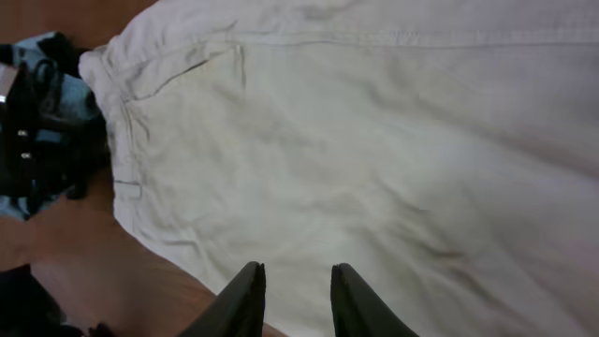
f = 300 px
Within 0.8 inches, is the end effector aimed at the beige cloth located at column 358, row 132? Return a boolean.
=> False
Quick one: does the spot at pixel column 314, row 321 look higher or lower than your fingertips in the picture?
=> Lower
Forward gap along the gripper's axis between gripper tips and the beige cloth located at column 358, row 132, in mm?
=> 143 millimetres
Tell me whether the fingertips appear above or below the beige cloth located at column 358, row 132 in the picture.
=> Below
